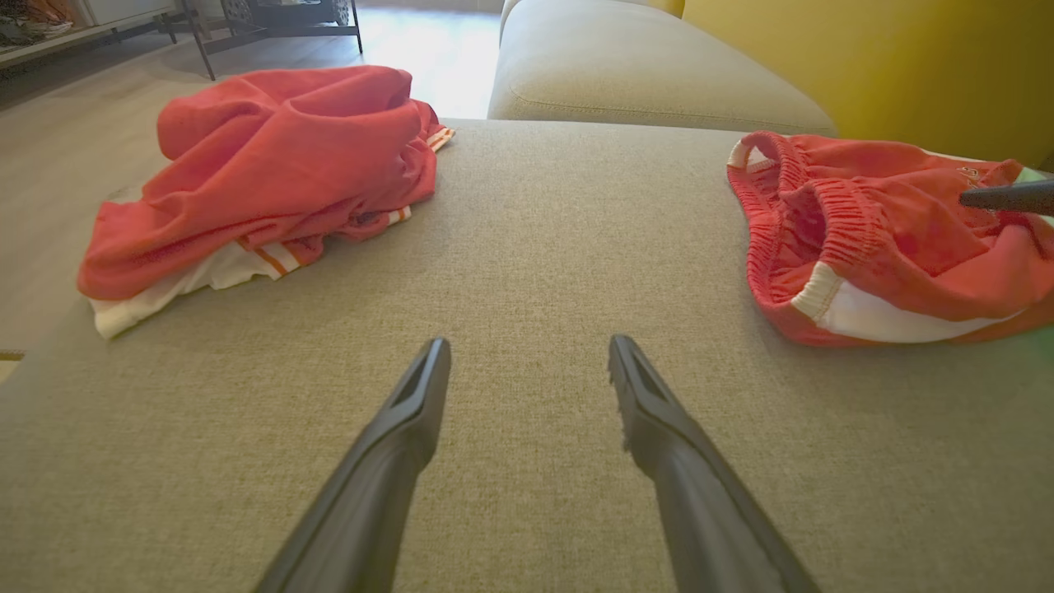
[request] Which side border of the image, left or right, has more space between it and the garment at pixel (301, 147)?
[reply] Right.
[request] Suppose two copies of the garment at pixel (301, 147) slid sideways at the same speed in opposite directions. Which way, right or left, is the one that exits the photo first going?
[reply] Left.
